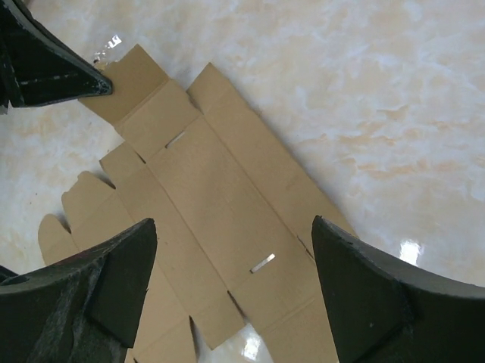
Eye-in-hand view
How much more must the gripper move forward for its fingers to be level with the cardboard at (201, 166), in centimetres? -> Estimated 15.2 centimetres.
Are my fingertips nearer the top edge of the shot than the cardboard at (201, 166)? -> No.
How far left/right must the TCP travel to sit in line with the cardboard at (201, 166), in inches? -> Looks like 1.7 inches to the left.
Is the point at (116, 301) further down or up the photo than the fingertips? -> The point at (116, 301) is further down in the photo.
